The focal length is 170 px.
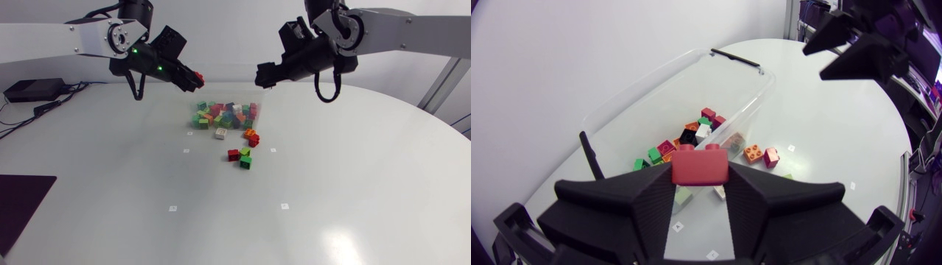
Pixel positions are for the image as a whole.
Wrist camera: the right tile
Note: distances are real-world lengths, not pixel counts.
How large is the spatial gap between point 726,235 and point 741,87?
0.27m

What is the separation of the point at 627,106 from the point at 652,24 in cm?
32.4

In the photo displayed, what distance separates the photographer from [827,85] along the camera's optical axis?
1.546 feet

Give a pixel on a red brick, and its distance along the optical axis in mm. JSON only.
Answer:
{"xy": [699, 165], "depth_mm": 88}

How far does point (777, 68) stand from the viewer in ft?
1.84

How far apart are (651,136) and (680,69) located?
0.493 feet

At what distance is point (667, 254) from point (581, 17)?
1.809 feet

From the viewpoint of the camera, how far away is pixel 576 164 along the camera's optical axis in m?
0.38

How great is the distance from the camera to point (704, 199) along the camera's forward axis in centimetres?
29.4

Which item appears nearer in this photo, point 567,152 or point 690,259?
point 690,259

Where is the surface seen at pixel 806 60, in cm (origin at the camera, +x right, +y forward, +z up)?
(46.6, 58.9, 26.0)

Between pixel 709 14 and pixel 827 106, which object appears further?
pixel 709 14

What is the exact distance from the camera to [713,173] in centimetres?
8.6

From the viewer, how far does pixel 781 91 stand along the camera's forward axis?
47.2 cm

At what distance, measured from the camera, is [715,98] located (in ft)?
1.24

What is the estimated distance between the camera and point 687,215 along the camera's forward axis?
276mm

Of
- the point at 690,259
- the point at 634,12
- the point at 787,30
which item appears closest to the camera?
the point at 690,259

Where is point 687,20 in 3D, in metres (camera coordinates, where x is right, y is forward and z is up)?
(-0.043, 0.534, 0.364)
